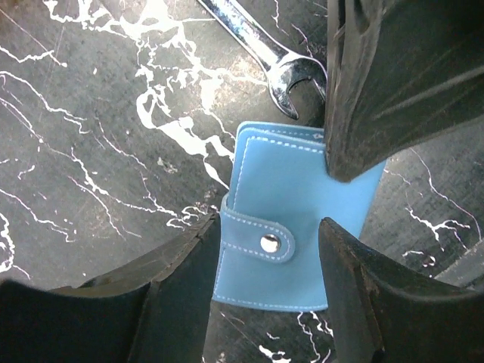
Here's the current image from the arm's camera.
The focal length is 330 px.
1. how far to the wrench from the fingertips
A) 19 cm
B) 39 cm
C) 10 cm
C)
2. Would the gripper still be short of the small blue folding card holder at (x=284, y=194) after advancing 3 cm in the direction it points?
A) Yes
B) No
B)
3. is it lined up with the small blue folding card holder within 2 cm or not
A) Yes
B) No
A)
